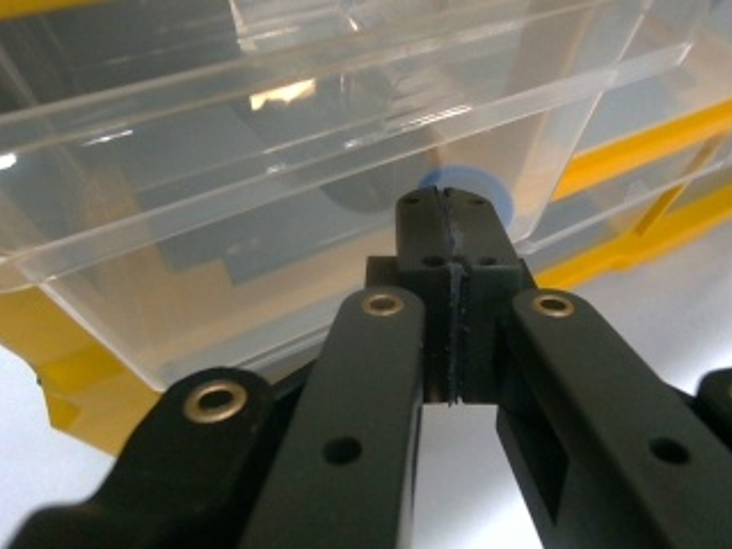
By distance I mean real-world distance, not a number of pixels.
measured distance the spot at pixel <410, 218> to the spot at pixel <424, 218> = 0.3 centimeters
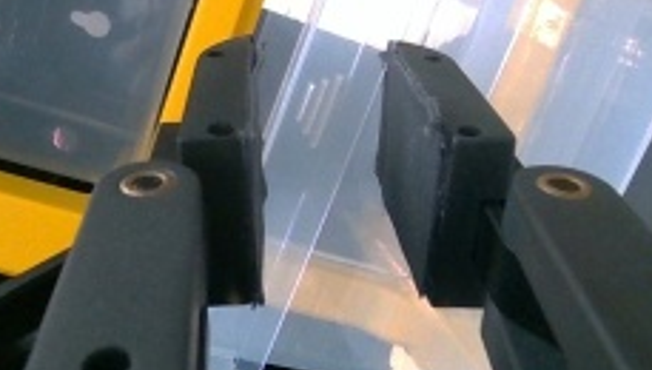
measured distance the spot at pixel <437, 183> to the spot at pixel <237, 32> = 9.9 centimeters
